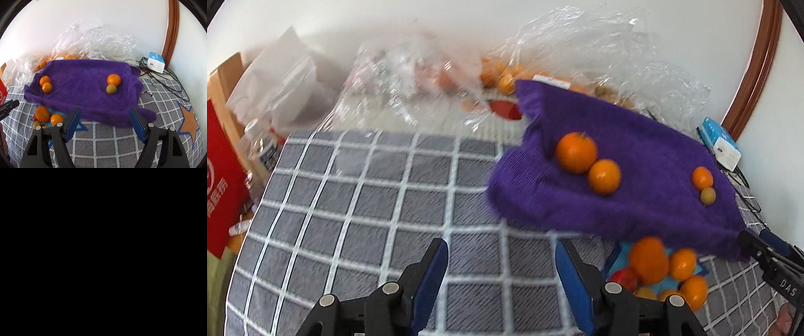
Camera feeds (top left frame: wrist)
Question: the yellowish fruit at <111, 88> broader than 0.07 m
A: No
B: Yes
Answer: A

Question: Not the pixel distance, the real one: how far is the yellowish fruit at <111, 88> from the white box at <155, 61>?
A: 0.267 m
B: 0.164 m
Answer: A

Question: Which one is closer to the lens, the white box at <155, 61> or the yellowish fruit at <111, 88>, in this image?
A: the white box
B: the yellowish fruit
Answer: B

